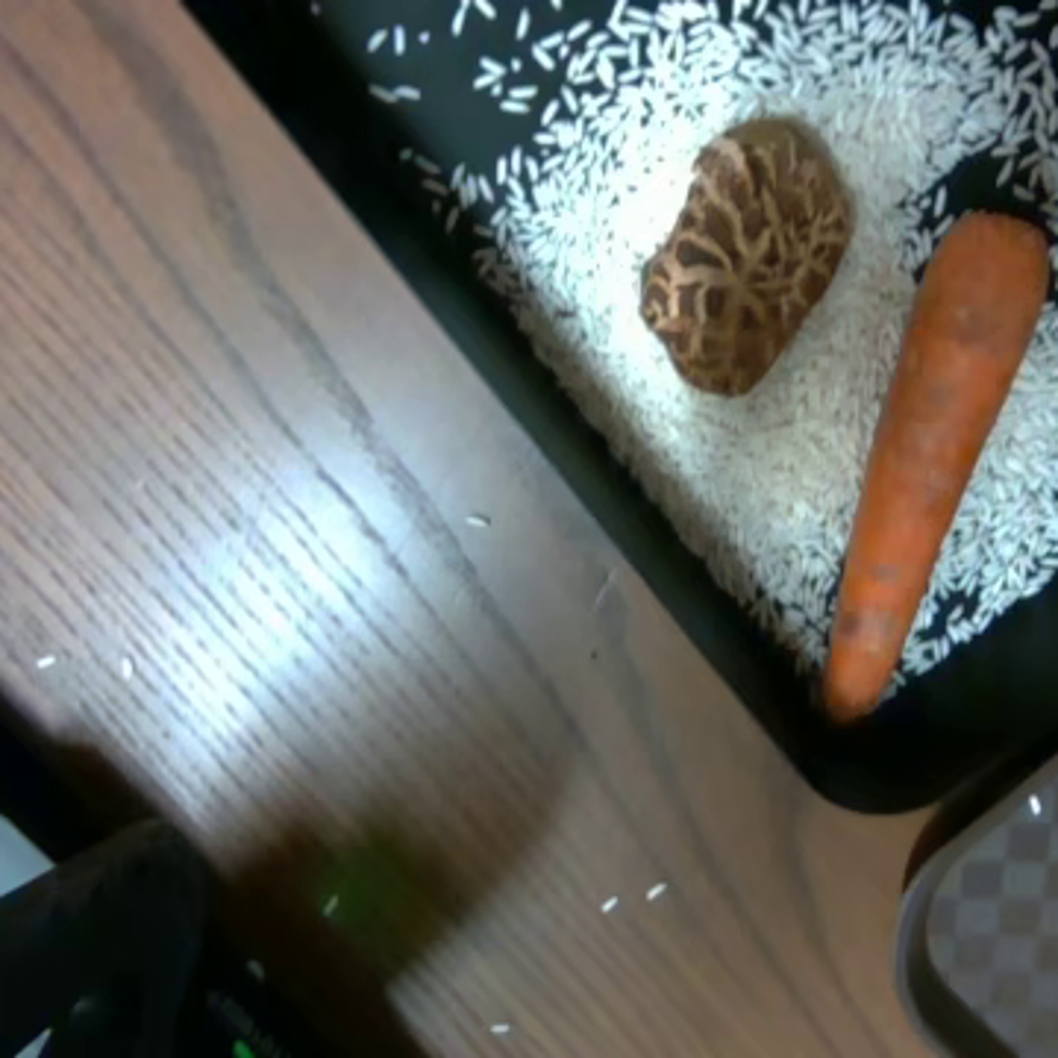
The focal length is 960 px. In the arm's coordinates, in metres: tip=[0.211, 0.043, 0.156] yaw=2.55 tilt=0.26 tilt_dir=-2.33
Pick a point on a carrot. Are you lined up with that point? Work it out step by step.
Carrot: pixel (985, 277)
Going straight down, the gripper lands at: (622, 536)
Error right in the image ≈ 0.083 m
Error up in the image ≈ 0.067 m
Image right, in the arm's axes = (cos(yaw), sin(yaw)) = (cos(2.55), sin(2.55)) = (-0.830, 0.558)
Image up, in the arm's axes = (-sin(yaw), cos(yaw)) = (-0.558, -0.830)
Move = error right × image right + error up × image up = 0.083 × (-0.830, 0.558) + 0.067 × (-0.558, -0.830) = (-0.106, -0.009) m
Goal = tip + move = (0.211, 0.043) + (-0.106, -0.009) = (0.105, 0.034) m
Length of the move = √((-0.106)² + (-0.009)²) = 0.106 m
Lined up (within 0.02 m)? 0.106 ≥ 0.02, so no
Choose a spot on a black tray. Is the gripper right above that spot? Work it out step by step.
Black tray: pixel (980, 718)
Going straight down, the gripper lands at: (622, 536)
Error right in the image ≈ 0.098 m
Error up in the image ≈ -0.050 m
Image right, in the arm's axes = (cos(yaw), sin(yaw)) = (cos(2.55), sin(2.55)) = (-0.830, 0.558)
Image up, in the arm's axes = (-sin(yaw), cos(yaw)) = (-0.558, -0.830)
Move = error right × image right + error up × image up = 0.098 × (-0.830, 0.558) + (-0.050) × (-0.558, -0.830) = (-0.053, 0.096) m
Goal = tip + move = (0.211, 0.043) + (-0.053, 0.096) = (0.158, 0.139) m
Length of the move = √((-0.053)² + 0.096²) = 0.110 m
Lined up (within 0.02 m)? 0.110 ≥ 0.02, so no
